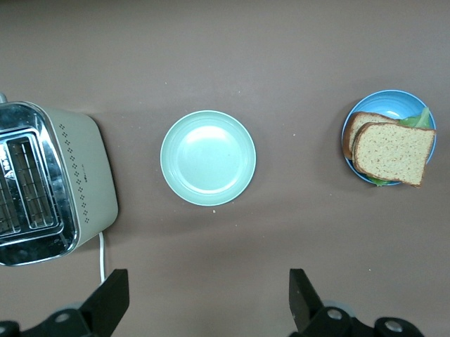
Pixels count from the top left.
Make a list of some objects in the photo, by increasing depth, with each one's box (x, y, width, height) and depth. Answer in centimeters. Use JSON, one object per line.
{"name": "white toaster", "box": [0, 93, 118, 172], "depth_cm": 41.0}
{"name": "sandwich", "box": [342, 108, 94, 79], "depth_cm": 52.3}
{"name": "blue plate", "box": [341, 90, 96, 93], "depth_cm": 57.4}
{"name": "mint green plate", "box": [160, 110, 96, 96], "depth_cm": 58.1}

